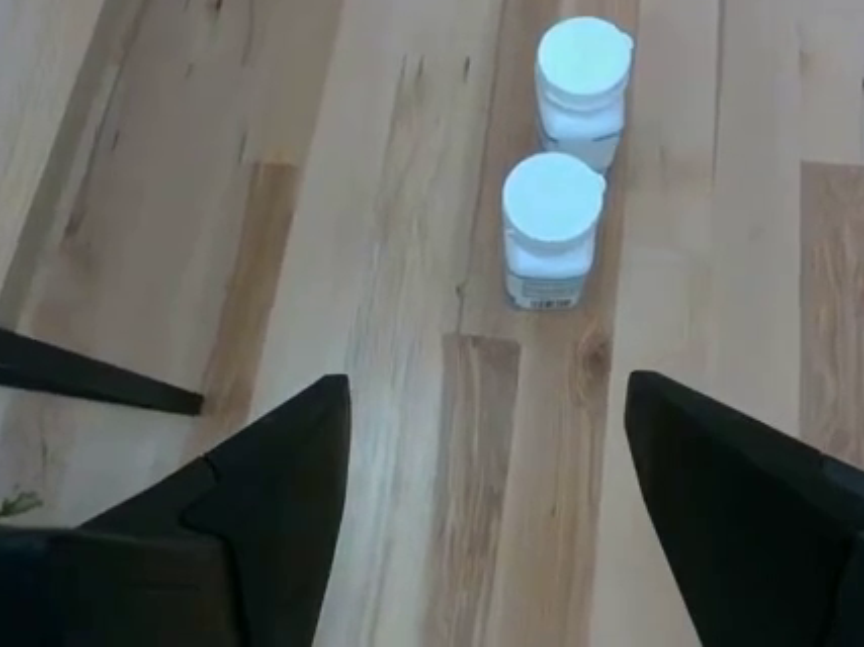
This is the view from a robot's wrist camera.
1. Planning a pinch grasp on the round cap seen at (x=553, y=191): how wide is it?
I'd put it at 38 millimetres.
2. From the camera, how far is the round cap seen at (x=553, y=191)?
It's about 254 millimetres away.
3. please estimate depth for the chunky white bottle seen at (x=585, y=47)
Roughly 276 millimetres.
